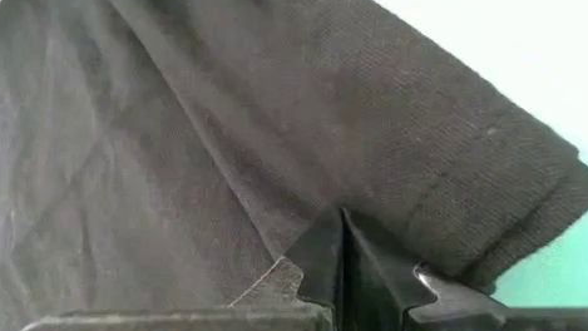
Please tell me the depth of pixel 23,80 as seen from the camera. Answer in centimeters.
21.2 centimeters
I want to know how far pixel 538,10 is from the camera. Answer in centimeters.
9.7 centimeters
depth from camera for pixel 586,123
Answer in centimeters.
9.0 centimeters
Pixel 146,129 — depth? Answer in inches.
6.2 inches
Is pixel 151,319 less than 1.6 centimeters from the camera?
no
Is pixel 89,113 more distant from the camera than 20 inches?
no
